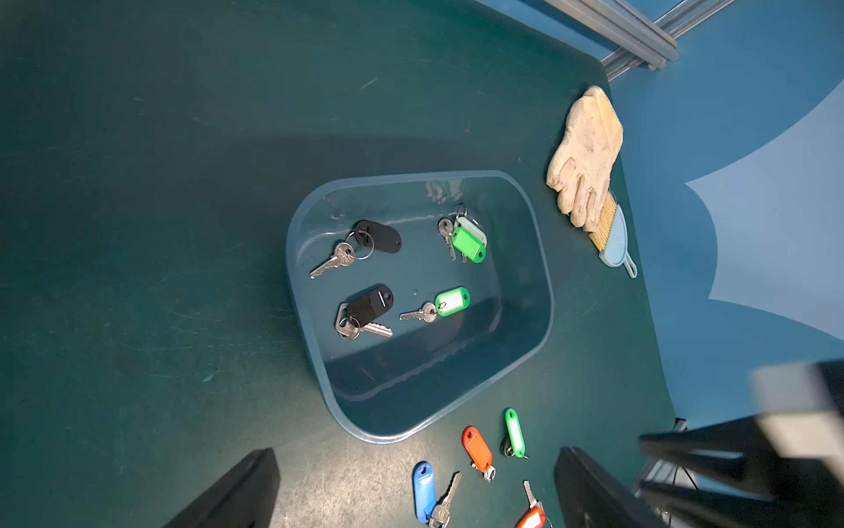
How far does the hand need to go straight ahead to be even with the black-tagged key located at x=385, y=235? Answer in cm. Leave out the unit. 19.4
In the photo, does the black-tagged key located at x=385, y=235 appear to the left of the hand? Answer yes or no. yes
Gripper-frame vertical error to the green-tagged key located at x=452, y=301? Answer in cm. 7.0 down
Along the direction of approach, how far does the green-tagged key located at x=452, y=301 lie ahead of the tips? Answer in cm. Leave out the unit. 19.8
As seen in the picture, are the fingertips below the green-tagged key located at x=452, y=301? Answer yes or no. yes
